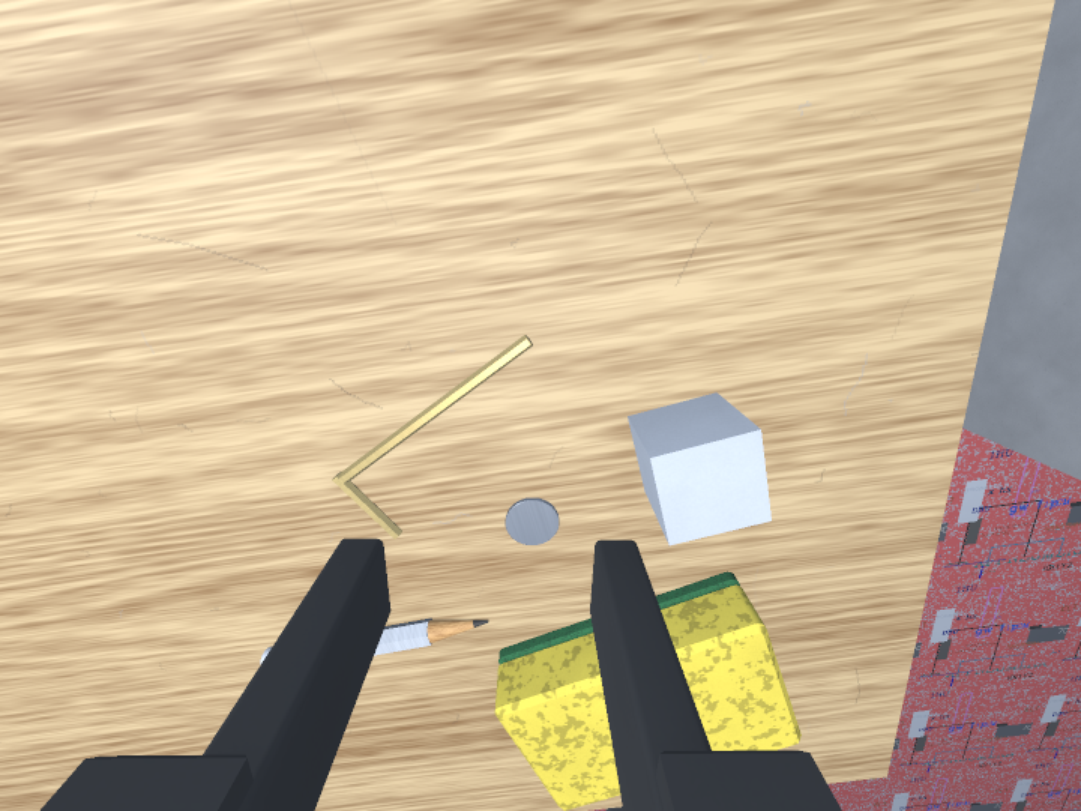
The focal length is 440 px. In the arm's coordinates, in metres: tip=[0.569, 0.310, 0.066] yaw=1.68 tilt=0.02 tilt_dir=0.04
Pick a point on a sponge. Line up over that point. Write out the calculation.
Sponge: pixel (571, 699)
Going straight down, the gripper lands at: (501, 487)
Error right in the picture ≈ 0.025 m
Error up in the picture ≈ -0.068 m
Picture right, in the arm's axes = (cos(yaw), sin(yaw)) = (cos(1.68), sin(1.68)) = (-0.109, 0.994)
Picture up, in the arm's axes = (-sin(yaw), cos(yaw)) = (-0.994, -0.109)
Move = error right * picture right + error up * picture up = 0.025 * (-0.109, 0.994) + (-0.068) * (-0.994, -0.109) = (0.065, 0.032) m
New position = tip + move = (0.569, 0.310) + (0.065, 0.032) = (0.634, 0.342) m
Length of the move = sqrt(0.065^2 + 0.032^2) = 0.072 m
Lined up to begin with (within 0.02 m)? 0.072 >= 0.02, so no
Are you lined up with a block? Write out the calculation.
Block: pixel (701, 467)
Going straight down, the gripper lands at: (501, 487)
Error right in the picture ≈ 0.056 m
Error up in the picture ≈ 0.025 m
Picture right, in the arm's axes = (cos(yaw), sin(yaw)) = (cos(1.68), sin(1.68)) = (-0.109, 0.994)
Picture up, in the arm's axes = (-sin(yaw), cos(yaw)) = (-0.994, -0.109)
Move = error right * picture right + error up * picture up = 0.056 * (-0.109, 0.994) + 0.025 * (-0.994, -0.109) = (-0.031, 0.053) m
New position = tip + move = (0.569, 0.310) + (-0.031, 0.053) = (0.538, 0.363) m
Length of the move = sqrt((-0.031)^2 + 0.053^2) = 0.061 m
Lined up (within 0.02 m)? 0.061 >= 0.02, so no
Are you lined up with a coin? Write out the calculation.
Coin: pixel (532, 521)
Going straight down, the gripper lands at: (501, 487)
Error right in the picture ≈ 0.011 m
Error up in the picture ≈ -0.013 m
Picture right, in the arm's axes = (cos(yaw), sin(yaw)) = (cos(1.68), sin(1.68)) = (-0.109, 0.994)
Picture up, in the arm's axes = (-sin(yaw), cos(yaw)) = (-0.994, -0.109)
Move = error right * picture right + error up * picture up = 0.011 * (-0.109, 0.994) + (-0.013) * (-0.994, -0.109) = (0.012, 0.012) m
New position = tip + move = (0.569, 0.310) + (0.012, 0.012) = (0.581, 0.322) m
Length of the move = sqrt(0.012^2 + 0.012^2) = 0.017 m
Lined up (within 0.02 m)? 0.017 < 0.02, so yes
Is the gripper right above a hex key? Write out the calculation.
Hex key: pixel (415, 427)
Going straight down, the gripper lands at: (501, 487)
Error right in the picture ≈ -0.028 m
Error up in the picture ≈ 0.024 m
Picture right, in the arm's axes = (cos(yaw), sin(yaw)) = (cos(1.68), sin(1.68)) = (-0.109, 0.994)
Picture up, in the arm's axes = (-sin(yaw), cos(yaw)) = (-0.994, -0.109)
Move = error right * picture right + error up * picture up = -0.028 * (-0.109, 0.994) + 0.024 * (-0.994, -0.109) = (-0.021, -0.030) m
New position = tip + move = (0.569, 0.310) + (-0.021, -0.030) = (0.548, 0.280) m
Length of the move = sqrt((-0.021)^2 + (-0.030)^2) = 0.037 m
Lined up (within 0.02 m)? 0.037 >= 0.02, so no
